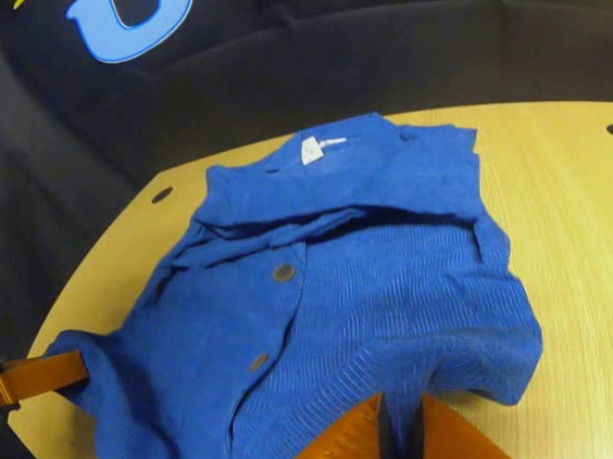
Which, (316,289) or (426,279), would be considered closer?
(426,279)

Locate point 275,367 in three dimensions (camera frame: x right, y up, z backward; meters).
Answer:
(-0.029, -0.119, -0.251)

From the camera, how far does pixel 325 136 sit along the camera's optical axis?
0.580m

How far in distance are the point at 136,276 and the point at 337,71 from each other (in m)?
0.487

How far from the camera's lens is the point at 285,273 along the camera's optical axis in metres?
0.332

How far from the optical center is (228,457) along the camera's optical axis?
7.66 inches

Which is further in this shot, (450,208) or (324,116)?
(324,116)

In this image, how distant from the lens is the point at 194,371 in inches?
10.99

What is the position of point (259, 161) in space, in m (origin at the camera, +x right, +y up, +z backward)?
(-0.086, 0.134, -0.596)

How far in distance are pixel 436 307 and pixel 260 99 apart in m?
0.562

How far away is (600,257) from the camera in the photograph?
21.3 centimetres

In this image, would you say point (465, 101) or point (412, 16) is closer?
point (412, 16)

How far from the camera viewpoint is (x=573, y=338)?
176 mm

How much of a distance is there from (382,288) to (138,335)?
0.272 metres

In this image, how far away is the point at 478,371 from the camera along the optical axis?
147mm

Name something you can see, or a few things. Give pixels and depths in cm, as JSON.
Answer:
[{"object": "shirt", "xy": [340, 302], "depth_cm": 28.2}]

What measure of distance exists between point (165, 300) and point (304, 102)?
1.500 ft

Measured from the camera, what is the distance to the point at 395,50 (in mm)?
491
